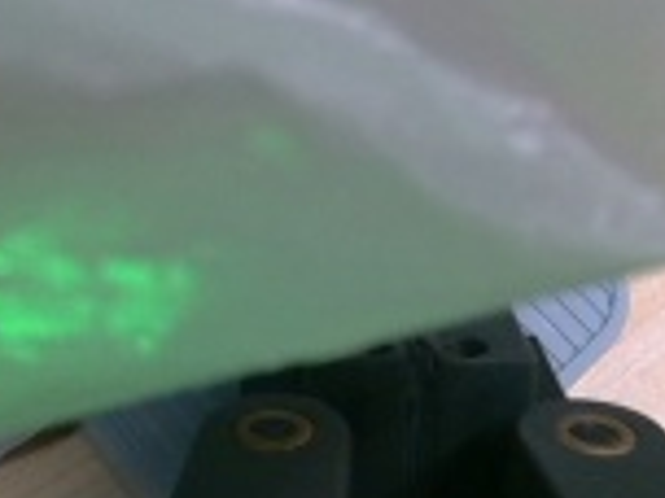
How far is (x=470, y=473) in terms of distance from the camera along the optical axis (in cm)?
8.2

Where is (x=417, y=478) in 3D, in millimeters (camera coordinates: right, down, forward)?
(7, 20, 82)

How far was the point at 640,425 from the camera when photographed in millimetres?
76

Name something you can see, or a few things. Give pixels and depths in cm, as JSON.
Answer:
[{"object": "hanging bag", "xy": [37, 45], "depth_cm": 8.5}]

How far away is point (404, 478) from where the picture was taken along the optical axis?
8.2 centimetres

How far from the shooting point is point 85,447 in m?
0.107

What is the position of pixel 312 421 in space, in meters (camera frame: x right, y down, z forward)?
(-0.002, 0.014, 0.076)

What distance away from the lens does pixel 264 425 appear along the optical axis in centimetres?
7.8

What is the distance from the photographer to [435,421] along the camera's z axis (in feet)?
0.270

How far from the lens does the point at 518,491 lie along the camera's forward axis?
7.3 centimetres

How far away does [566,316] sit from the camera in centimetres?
11.9
